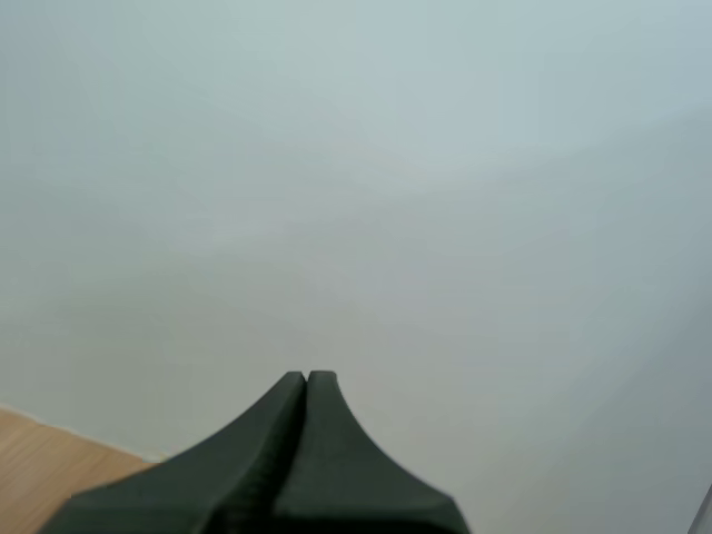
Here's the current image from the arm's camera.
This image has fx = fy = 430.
**Question:** What's the range from the camera to the point at (5, 269)? Roughly is fine.
**Answer:** 398 mm.

**Question:** Where along the depth axis is the point at (128, 76), counting from the camera? Roughly is fine.
**Answer:** 380 mm.

**Question:** Tell me the distance between the camera and the point at (535, 240). Roughly is fine.
**Answer:** 409 mm.

**Question:** How far is the point at (386, 51) from me, looking through this camera? Roughly is fine.
**Answer:** 385 mm.

**Question:** The point at (188, 229) is how far from the camera? Roughly is fine.
**Answer:** 398 mm.

**Question:** What's the camera's distance to the point at (273, 125)? Roughly is fine.
**Answer:** 389 mm.

